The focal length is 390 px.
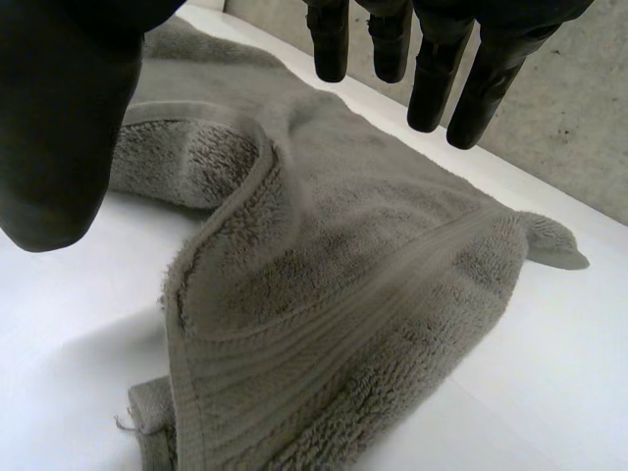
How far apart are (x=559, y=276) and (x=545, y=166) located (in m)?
0.295

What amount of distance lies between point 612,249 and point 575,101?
0.763 ft

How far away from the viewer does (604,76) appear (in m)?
0.538

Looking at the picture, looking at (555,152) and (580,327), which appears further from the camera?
(555,152)

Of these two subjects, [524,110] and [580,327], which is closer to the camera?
[580,327]

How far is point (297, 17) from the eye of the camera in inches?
32.20

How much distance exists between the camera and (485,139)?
65.3cm

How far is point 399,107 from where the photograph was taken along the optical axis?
2.317 feet

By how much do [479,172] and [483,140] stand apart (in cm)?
13.7

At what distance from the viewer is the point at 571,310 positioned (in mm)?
347

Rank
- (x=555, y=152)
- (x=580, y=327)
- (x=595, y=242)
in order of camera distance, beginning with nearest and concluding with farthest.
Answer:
(x=580, y=327) → (x=595, y=242) → (x=555, y=152)

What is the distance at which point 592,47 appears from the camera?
1.768 feet

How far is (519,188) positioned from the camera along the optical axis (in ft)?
1.812

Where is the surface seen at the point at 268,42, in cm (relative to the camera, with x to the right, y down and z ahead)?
(-8.7, -38.9, 78.8)

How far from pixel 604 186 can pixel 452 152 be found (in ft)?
0.754

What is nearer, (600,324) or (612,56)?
(600,324)

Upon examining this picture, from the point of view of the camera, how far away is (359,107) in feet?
2.031

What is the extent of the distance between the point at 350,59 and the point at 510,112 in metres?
0.320

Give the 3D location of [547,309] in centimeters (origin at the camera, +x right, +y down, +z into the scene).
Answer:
(20.7, 6.8, 33.6)

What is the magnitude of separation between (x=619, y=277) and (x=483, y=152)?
28.8 centimetres

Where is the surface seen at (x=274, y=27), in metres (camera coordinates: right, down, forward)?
(-0.082, -0.458, 0.861)

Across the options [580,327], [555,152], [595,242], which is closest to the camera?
[580,327]

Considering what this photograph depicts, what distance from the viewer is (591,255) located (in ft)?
1.467
